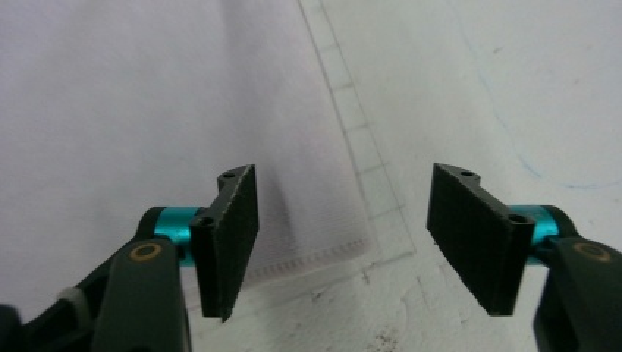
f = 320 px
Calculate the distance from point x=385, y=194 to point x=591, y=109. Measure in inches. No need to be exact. 4in
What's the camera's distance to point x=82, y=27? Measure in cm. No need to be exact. 14cm
